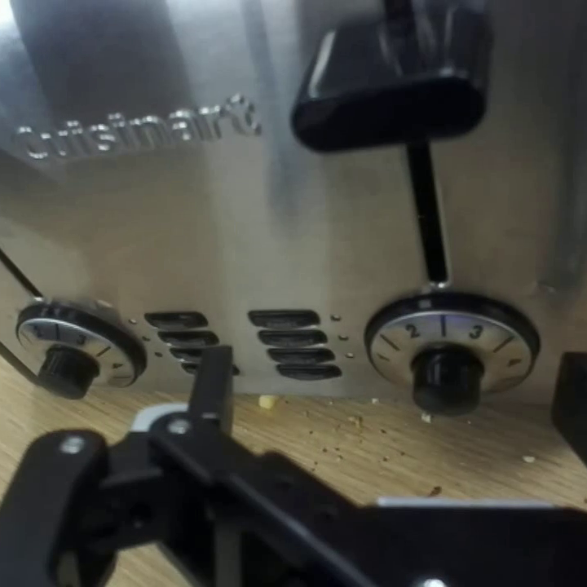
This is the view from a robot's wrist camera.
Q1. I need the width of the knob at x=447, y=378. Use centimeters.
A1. 1.9 cm

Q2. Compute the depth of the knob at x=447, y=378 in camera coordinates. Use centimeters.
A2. 17.1 cm

